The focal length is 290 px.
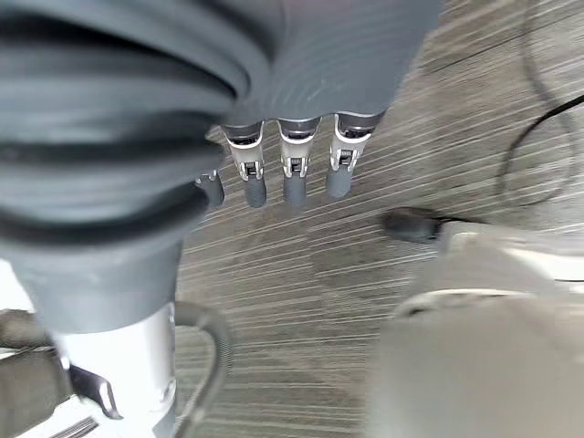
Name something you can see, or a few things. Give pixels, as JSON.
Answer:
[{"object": "striped floor", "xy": [301, 284]}]

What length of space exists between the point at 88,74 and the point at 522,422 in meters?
0.15

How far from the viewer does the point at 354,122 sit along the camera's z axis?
0.13m

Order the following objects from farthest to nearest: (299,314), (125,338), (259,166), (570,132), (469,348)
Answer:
(299,314), (570,132), (259,166), (469,348), (125,338)

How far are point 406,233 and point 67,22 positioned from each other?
21.60 inches

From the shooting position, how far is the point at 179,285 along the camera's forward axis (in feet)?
2.60

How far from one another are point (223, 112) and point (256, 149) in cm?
8.6

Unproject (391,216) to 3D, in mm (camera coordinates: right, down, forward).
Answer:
(213, -33, 536)

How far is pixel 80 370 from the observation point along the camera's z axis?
0.06 m

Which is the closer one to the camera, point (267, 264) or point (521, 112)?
point (521, 112)

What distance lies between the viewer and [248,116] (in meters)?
0.09

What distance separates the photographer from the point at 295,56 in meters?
0.06

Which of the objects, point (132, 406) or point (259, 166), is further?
point (259, 166)

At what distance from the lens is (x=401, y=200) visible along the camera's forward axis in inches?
21.84

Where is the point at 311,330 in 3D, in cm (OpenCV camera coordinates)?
(7.8, 22.2, 66.2)

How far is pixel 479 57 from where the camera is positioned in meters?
0.48

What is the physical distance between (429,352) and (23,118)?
0.17 meters

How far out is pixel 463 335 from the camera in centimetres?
14.0
